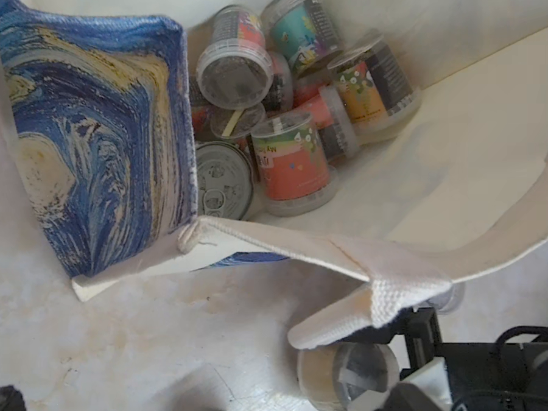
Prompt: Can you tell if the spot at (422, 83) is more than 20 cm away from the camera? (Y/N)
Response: Y

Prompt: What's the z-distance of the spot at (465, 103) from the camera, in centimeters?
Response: 33.0 cm

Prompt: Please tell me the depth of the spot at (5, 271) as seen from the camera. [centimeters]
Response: 32.8 cm

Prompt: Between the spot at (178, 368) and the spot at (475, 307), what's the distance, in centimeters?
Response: 37.8 cm

